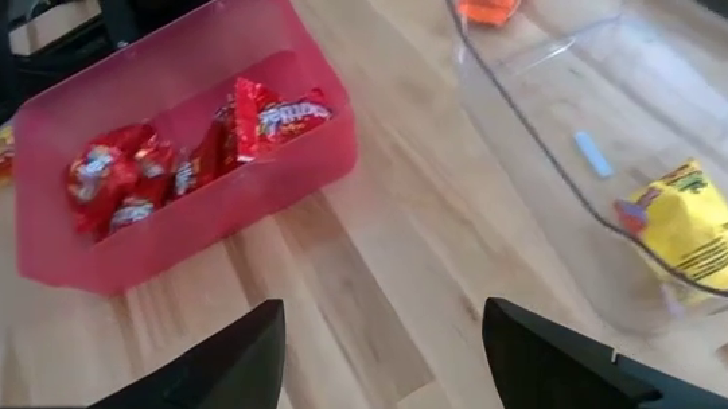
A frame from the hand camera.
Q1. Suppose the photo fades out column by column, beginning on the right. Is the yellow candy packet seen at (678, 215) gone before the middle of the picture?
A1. yes

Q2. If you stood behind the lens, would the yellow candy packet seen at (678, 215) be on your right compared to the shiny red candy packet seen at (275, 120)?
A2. yes

